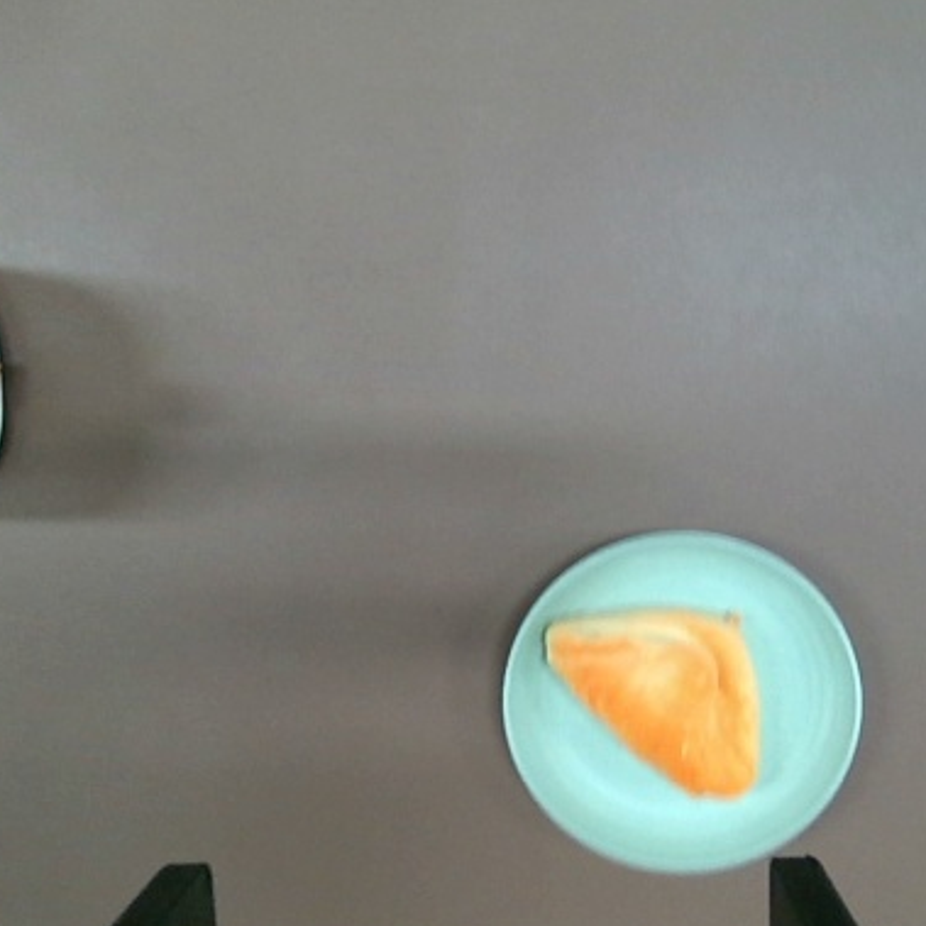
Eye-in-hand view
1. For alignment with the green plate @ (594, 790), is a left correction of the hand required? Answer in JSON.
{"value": false}
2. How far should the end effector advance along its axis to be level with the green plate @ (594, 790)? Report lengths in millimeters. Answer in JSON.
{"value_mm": 382}
